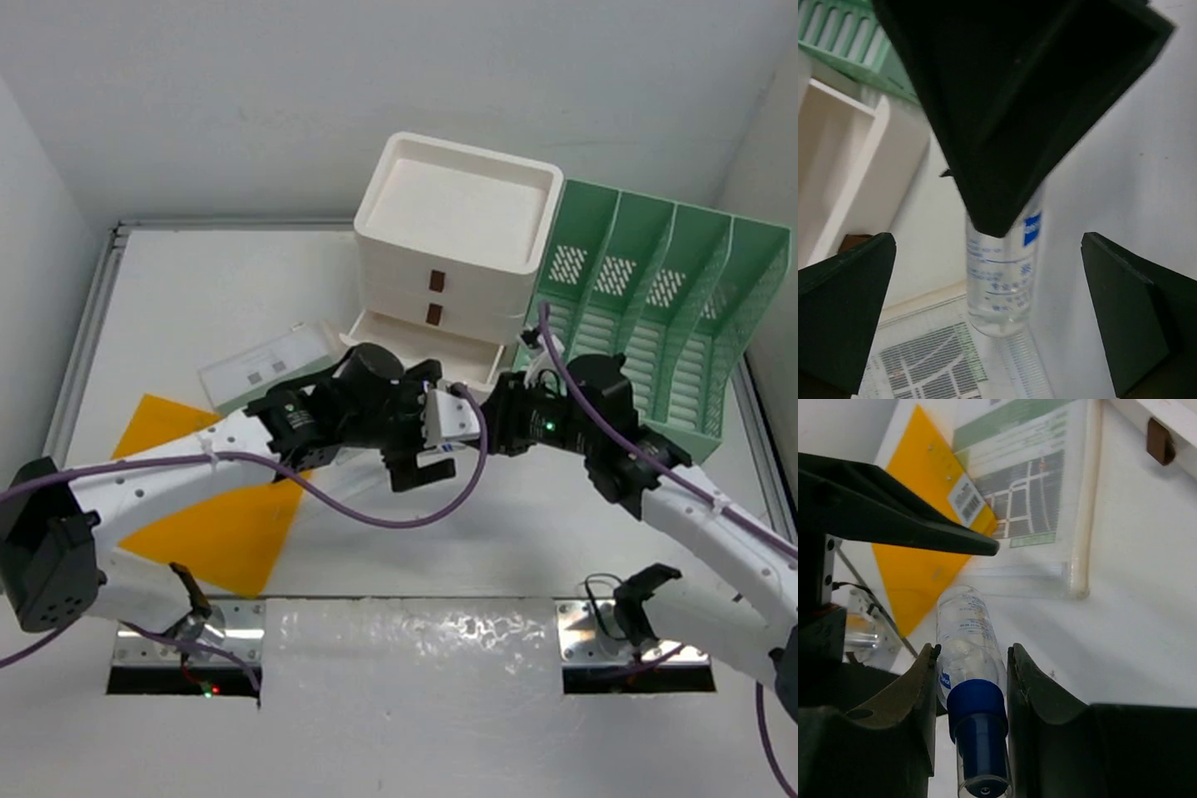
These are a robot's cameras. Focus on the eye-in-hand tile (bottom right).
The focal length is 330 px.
I'm checking: pixel [916, 582] further than 83 cm from the camera? (Y/N)
Answer: N.
How far away from the viewer does pixel [1167, 536] sit? Tell me briefly.
Answer: It's about 27.8 cm away.
How do pixel [1169, 548] and pixel [957, 696] compare, which is closer to the camera? Tell me briefly.
Answer: Pixel [957, 696] sits closer.
Is the distance from the camera to pixel [939, 573] smaller than the distance from the camera to pixel [1054, 509]? (Y/N)
Answer: N.
